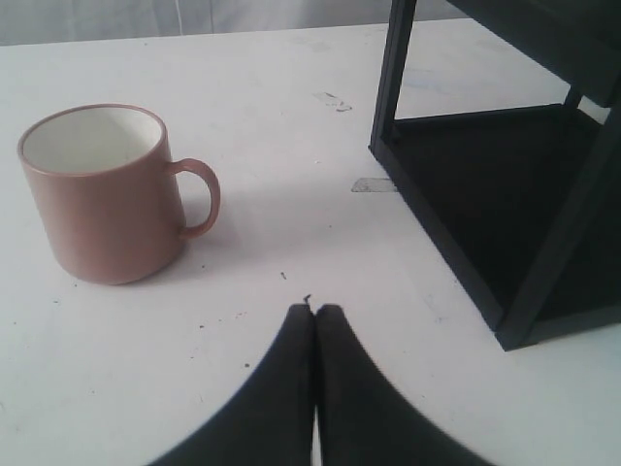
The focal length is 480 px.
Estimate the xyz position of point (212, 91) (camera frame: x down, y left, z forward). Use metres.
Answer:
(-0.136, 0.108, 0.543)

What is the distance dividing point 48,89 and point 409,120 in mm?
389

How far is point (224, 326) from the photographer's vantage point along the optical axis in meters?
0.290

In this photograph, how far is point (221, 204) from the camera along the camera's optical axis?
0.382 metres

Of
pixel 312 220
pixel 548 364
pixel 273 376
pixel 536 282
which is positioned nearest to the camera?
pixel 273 376

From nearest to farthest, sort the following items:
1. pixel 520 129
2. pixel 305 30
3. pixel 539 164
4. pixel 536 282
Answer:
pixel 536 282 < pixel 539 164 < pixel 520 129 < pixel 305 30

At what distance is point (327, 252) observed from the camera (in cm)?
34.5

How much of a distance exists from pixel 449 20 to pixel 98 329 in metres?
0.747

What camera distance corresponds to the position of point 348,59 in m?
0.641

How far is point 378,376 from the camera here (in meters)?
0.084

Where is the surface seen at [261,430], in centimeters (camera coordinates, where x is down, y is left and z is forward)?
(3.0, 0.7, 6.7)

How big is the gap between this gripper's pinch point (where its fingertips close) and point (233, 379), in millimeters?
162

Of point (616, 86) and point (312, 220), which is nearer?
point (616, 86)

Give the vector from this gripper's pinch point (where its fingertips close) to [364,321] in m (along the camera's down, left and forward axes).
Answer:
(0.037, -0.033, 0.179)

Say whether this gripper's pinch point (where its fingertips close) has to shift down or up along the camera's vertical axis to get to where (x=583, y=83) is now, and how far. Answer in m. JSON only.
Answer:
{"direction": "up", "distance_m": 0.087}

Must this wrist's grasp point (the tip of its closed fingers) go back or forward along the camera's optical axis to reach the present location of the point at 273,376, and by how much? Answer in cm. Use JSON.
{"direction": "back", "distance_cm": 3.6}

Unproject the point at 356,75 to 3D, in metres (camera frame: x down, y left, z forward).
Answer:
(-0.172, -0.060, 0.602)

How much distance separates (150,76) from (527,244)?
1.470 feet

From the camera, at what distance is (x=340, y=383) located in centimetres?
8.1

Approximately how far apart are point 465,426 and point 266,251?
16.7cm

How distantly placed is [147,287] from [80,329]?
0.045m

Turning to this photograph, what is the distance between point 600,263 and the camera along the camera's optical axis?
334mm

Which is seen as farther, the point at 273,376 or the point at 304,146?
the point at 304,146

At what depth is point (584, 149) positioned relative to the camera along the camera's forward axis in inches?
17.73

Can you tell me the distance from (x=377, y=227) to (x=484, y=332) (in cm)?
11.0

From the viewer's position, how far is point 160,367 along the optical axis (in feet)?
0.879

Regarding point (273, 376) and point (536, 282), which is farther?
point (536, 282)
